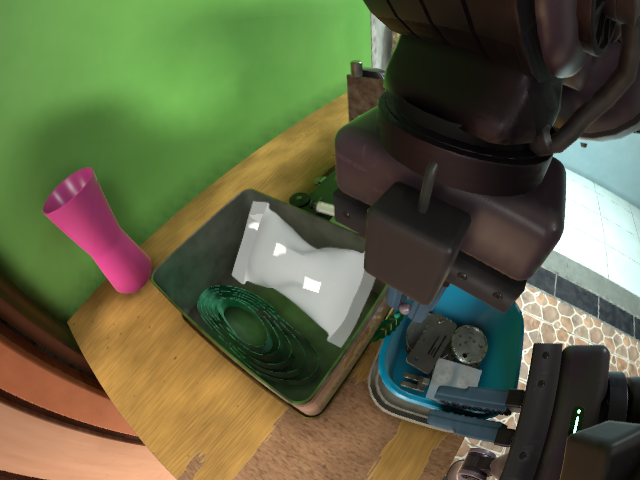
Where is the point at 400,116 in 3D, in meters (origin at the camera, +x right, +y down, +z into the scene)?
(0.026, -0.040, 0.085)

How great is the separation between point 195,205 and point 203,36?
0.288m

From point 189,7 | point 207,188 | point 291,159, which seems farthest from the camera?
point 291,159

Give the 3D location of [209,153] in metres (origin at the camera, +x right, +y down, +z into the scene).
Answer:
(-0.202, -0.158, 0.484)

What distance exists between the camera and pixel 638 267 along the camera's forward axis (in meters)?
0.998

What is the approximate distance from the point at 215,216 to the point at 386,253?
246 millimetres

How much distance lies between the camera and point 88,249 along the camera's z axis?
26.8 centimetres

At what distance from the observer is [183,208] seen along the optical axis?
1.481ft

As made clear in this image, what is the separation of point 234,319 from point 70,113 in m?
0.346

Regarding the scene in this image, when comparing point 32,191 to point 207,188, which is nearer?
point 32,191

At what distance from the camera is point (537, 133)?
2.48 inches

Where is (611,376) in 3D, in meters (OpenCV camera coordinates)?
(0.165, 0.077, 0.088)

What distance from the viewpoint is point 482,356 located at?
0.234 meters

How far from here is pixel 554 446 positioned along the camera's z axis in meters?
0.088

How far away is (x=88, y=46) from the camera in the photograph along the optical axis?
8.77 inches

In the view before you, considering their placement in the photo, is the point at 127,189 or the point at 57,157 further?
the point at 127,189

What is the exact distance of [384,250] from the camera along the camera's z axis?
0.098 meters

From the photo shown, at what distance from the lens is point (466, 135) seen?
0.235 feet

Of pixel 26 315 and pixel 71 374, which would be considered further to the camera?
pixel 71 374

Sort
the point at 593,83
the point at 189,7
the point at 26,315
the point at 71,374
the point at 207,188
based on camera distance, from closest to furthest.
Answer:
1. the point at 593,83
2. the point at 26,315
3. the point at 71,374
4. the point at 189,7
5. the point at 207,188

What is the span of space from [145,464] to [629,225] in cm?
284.5

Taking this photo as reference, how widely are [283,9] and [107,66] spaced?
0.369 m

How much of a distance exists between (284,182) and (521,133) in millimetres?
426
